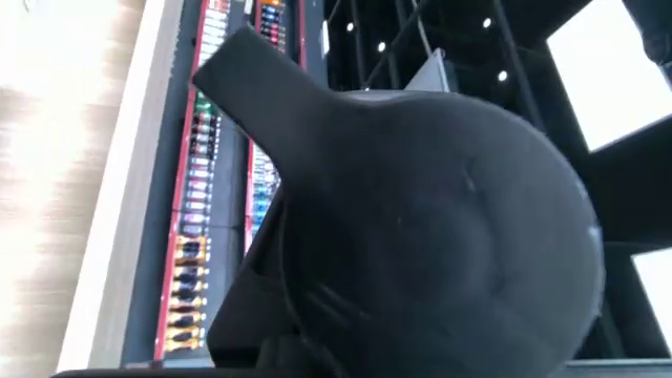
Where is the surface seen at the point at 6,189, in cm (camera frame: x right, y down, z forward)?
(-49.9, 0.7, 51.5)

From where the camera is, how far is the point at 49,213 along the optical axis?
0.520m

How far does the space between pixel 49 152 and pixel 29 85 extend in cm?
13.6

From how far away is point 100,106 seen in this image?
2.029 ft

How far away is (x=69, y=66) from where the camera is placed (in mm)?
634

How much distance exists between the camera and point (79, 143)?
586 mm

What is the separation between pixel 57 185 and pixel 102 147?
93 millimetres

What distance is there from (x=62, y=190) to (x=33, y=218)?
57mm

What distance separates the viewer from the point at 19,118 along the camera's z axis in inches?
22.20

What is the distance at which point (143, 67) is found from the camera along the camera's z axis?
51.6cm

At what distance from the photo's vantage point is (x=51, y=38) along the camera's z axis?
640mm

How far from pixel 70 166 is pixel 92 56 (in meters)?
0.238

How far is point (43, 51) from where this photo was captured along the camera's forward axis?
0.624m

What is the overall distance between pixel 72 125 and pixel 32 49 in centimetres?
17.0

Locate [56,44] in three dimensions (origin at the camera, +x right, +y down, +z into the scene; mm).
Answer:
(-525, -265, 639)

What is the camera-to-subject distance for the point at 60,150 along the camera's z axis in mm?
571

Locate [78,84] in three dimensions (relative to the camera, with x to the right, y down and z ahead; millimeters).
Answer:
(-476, -187, 629)
